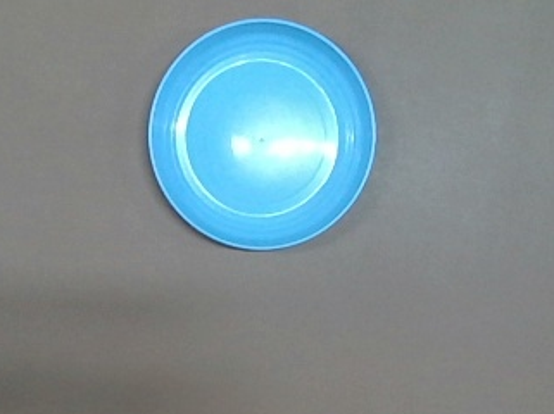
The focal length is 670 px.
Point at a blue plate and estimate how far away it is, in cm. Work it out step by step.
Location: (261, 128)
Opposite edges: (262, 19), (262, 249)
Apparent span = 249 - 19 = 230 px
True span ≈ 19.6 cm
Distance from the camera = focal length · true span / apparent span = 670 · 19.6 / 230 = 57.1 cm
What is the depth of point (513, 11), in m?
0.58
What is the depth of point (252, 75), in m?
0.59
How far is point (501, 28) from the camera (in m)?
0.58
